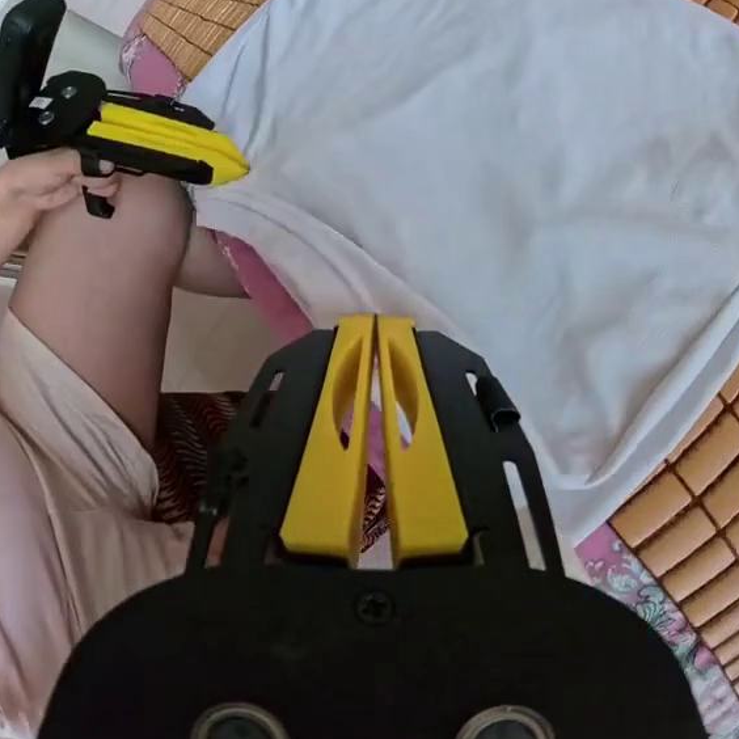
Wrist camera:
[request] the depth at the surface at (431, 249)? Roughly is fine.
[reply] That's 165 mm.
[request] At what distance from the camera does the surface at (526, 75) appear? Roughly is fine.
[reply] 138 mm or so.
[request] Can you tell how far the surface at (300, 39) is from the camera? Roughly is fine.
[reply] I'd estimate 204 mm.
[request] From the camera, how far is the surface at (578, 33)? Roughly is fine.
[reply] I'd say 121 mm.
